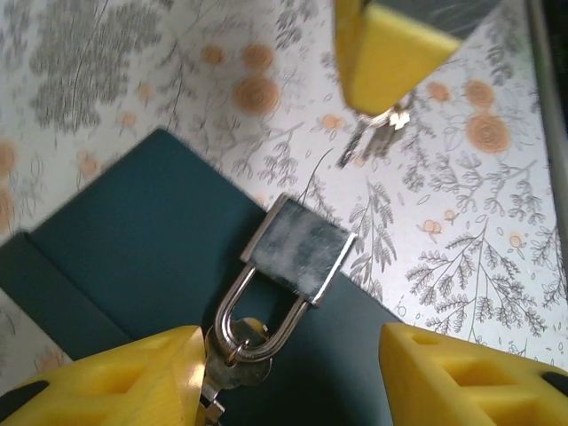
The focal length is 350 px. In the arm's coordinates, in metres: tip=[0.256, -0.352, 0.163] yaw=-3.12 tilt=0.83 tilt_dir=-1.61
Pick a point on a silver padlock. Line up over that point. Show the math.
Silver padlock: at (299, 251)
Where the gripper would land: (291, 340)
Offset right in the picture ≈ 0.003 m
Offset up in the picture ≈ 0.025 m
Picture right, in the arm's axes = (cos(yaw), sin(yaw)) = (cos(-3.12), sin(-3.12)) = (-1.000, -0.022)
Picture up, in the arm's axes = (-sin(yaw), cos(yaw)) = (0.022, -1.000)
Move = offset right · picture right + offset up · picture up = 0.003 · (-1.000, -0.022) + 0.025 · (0.022, -1.000) = (-0.002, -0.025) m
Goal = tip + move = (0.256, -0.352) + (-0.002, -0.025) = (0.254, -0.377) m
Length of the move = √((-0.002)² + (-0.025)²) = 0.025 m
Lined up before moving (within 0.02 m)? 0.025 ≥ 0.02, so no
